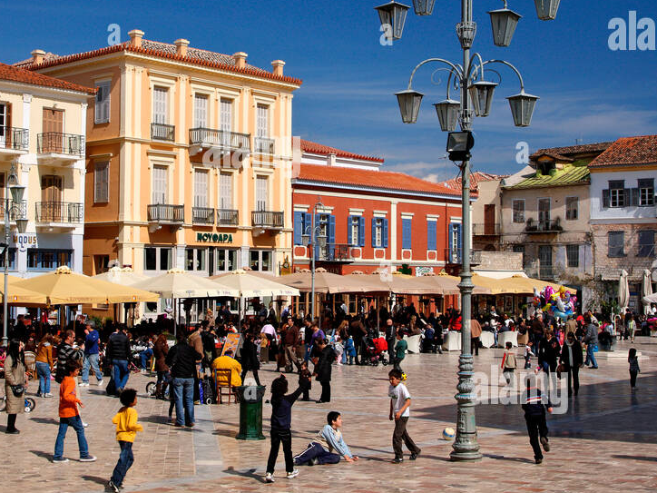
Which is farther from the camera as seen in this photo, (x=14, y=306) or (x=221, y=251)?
(x=221, y=251)

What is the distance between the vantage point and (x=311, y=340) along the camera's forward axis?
25.3 m

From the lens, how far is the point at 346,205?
47307mm

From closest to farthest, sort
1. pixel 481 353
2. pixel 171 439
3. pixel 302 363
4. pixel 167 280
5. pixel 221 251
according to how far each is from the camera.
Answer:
pixel 171 439, pixel 302 363, pixel 167 280, pixel 481 353, pixel 221 251

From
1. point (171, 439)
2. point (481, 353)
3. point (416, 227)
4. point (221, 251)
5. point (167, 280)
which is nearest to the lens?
point (171, 439)

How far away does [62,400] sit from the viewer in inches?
469

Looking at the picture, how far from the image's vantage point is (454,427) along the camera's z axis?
50.4ft

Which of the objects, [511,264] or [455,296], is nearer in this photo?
[455,296]

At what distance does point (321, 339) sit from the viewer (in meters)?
20.5

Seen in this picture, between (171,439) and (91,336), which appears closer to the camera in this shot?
(171,439)

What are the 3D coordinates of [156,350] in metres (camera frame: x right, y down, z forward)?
(-3.48, 2.09, 19.31)

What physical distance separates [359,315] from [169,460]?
21399mm

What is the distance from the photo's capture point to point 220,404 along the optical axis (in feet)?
61.4

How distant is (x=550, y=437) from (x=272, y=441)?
545cm

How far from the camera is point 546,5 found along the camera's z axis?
11493mm

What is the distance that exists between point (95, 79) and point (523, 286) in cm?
1917

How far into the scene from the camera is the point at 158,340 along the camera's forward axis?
1946 cm

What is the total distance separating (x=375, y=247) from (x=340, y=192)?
3483 millimetres

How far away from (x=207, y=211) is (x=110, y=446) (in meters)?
28.0

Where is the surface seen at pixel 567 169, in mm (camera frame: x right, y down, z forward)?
(13903, -4538, 57082)

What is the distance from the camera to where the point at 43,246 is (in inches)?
1395

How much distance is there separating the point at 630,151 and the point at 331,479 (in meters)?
46.7

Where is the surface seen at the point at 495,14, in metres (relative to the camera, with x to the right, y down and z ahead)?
(2.06, -2.89, 11.97)
